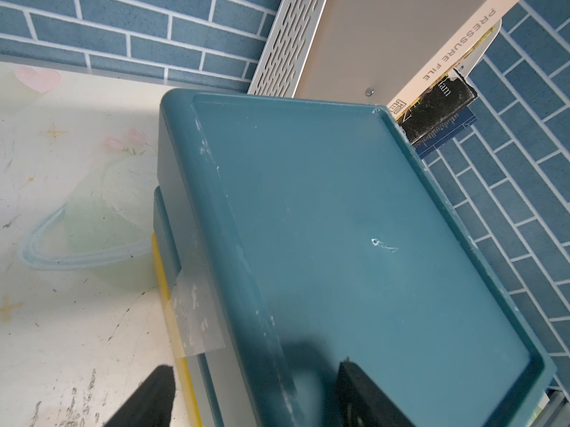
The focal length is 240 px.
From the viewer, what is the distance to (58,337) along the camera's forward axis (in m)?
0.21

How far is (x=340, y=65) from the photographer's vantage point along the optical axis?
313 mm

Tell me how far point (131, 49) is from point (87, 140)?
0.18 metres

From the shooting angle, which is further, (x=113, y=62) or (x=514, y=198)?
(x=514, y=198)

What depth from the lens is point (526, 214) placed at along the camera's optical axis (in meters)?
0.60

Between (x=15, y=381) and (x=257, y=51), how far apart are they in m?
0.56

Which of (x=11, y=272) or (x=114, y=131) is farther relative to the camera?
(x=114, y=131)

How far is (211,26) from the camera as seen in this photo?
0.42 m

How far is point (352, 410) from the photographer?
7.9 centimetres

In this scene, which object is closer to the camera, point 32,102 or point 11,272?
point 11,272

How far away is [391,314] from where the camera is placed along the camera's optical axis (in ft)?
0.41

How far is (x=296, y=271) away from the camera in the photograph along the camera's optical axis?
108 mm

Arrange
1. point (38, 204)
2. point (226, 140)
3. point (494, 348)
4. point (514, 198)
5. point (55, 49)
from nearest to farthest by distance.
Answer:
1. point (226, 140)
2. point (494, 348)
3. point (38, 204)
4. point (55, 49)
5. point (514, 198)

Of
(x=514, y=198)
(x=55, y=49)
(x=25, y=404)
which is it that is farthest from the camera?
(x=514, y=198)

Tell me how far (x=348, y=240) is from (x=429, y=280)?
0.06 m

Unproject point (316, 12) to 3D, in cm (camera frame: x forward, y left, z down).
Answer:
(32.1, -3.5, -23.0)

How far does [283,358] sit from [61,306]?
27.6 centimetres

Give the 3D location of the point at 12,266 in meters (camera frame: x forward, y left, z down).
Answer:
(0.218, 0.285, 0.051)

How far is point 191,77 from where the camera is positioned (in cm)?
47.7

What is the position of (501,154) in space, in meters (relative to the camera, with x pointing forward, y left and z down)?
(0.622, -0.480, -0.121)

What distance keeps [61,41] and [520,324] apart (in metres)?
0.61

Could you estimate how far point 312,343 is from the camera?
0.310ft

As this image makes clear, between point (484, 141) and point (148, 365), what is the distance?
0.79 m
